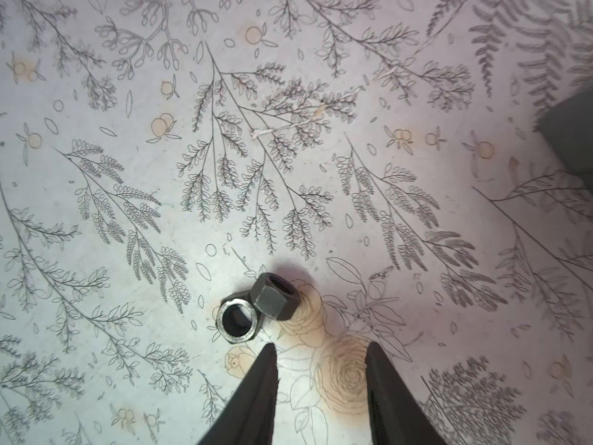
**Which side of the jaws is the silver nut at <240, 319> on in the picture, left or right? Format: JSON**
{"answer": "left"}

**Does the gripper undershoot the silver nut at <240, 319> with its fingertips when it advances 1.8 centimeters in its pointing direction? Format: JSON**
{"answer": true}

**Is the gripper located right or left of the black nut at <275, 295> in the camera view? Format: JSON**
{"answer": "right"}

